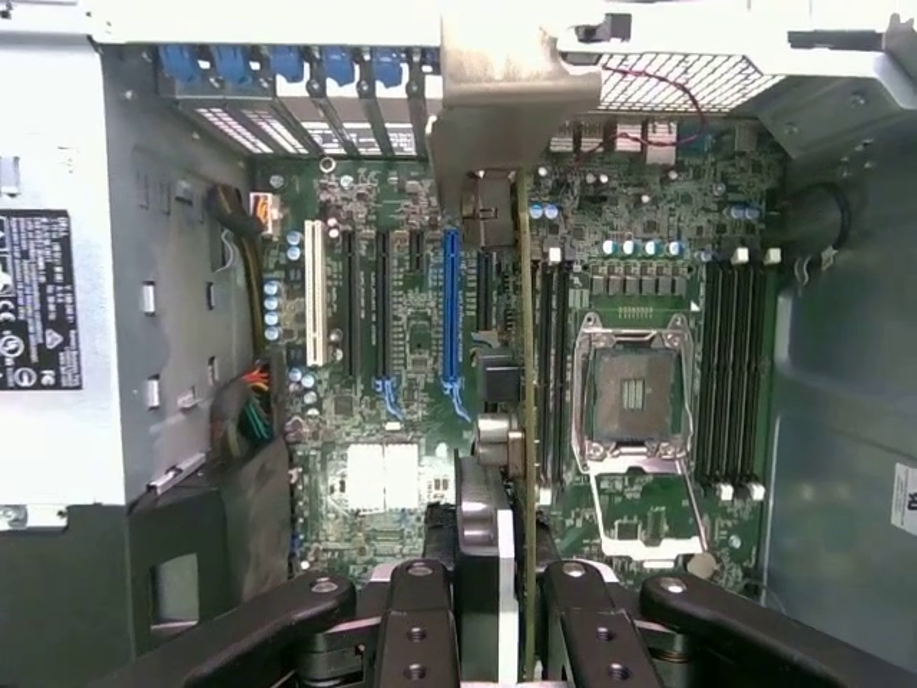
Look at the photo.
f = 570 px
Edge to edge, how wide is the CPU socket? 75 mm.
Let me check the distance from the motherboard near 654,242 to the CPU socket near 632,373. 82 mm.
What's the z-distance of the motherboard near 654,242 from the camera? 344 mm.
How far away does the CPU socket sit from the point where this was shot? 358 mm.
